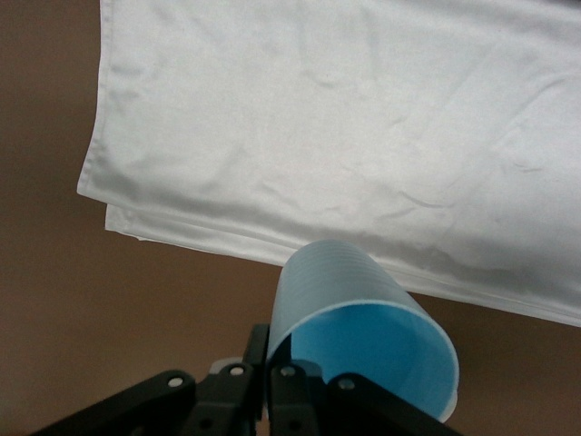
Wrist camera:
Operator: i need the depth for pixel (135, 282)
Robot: 46.8 centimeters
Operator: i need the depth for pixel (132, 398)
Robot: 10.1 centimeters
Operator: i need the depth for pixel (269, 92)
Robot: 39.6 centimeters
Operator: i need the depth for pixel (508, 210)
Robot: 42.5 centimeters
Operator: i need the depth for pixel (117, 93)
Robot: 40.1 centimeters
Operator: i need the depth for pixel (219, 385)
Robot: 11.0 centimeters
